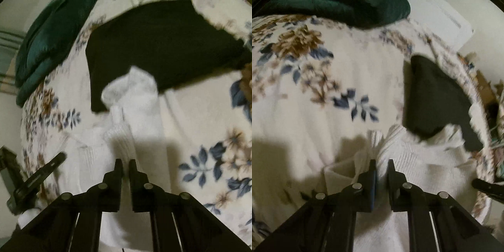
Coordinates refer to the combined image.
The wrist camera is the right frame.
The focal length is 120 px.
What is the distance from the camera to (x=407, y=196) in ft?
0.22

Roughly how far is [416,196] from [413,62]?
1.132ft

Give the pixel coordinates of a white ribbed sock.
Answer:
(410, 159)

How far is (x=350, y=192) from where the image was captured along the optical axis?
68 millimetres

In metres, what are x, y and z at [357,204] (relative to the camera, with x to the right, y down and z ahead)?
(-0.013, 0.048, 0.061)

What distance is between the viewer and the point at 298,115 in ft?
0.51

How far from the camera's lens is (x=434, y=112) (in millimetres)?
245

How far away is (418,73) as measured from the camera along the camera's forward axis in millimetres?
279

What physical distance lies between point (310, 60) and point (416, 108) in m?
0.25

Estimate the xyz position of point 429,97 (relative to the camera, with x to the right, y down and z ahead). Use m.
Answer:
(0.121, -0.068, 0.256)

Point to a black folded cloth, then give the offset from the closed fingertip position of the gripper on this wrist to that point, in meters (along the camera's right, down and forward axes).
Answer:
(434, 101), offset (0.130, -0.100, 0.127)

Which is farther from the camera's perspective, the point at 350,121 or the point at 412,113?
the point at 412,113

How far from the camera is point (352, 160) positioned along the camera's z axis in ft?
0.55

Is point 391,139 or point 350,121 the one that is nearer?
point 391,139

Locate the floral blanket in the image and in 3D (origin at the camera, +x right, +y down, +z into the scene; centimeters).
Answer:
(292,108), at (-13.5, -2.9, 15.3)

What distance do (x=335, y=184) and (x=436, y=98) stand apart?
278mm

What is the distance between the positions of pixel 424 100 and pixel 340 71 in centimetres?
18.8

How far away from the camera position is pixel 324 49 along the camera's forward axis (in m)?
0.22

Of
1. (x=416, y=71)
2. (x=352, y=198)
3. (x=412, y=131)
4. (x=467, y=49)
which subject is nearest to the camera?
(x=352, y=198)

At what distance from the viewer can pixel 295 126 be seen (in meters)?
0.15
